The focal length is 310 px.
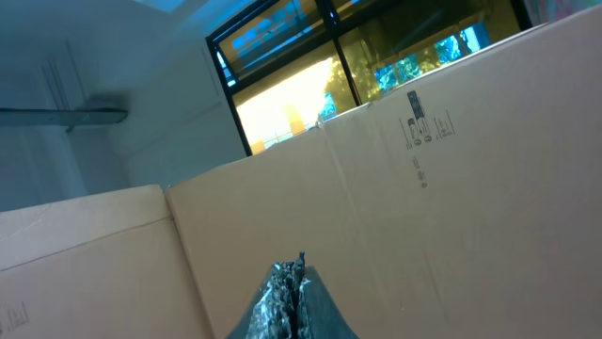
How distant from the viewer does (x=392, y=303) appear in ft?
2.616

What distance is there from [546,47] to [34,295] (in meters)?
1.338

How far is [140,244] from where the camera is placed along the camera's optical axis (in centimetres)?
107.5

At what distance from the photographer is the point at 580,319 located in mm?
623

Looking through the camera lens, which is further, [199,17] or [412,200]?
[199,17]

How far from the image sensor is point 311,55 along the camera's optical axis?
287.7cm

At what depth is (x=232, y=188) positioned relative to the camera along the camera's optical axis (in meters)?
1.001

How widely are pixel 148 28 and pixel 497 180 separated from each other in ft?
11.295

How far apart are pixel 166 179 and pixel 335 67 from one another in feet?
7.973

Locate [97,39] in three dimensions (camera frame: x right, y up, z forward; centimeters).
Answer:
(-216.6, 139.0, 325.6)

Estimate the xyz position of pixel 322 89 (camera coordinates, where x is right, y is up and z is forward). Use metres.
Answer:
(0.225, 0.741, 2.895)

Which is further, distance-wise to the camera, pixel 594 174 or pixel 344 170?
pixel 344 170

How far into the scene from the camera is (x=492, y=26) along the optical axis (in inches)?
91.89

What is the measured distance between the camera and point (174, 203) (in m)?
1.147

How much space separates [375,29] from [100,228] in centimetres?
255.5

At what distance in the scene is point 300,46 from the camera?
2.902 metres

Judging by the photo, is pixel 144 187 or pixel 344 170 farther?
pixel 144 187

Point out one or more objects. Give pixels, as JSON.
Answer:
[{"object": "window", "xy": [282, 104]}]
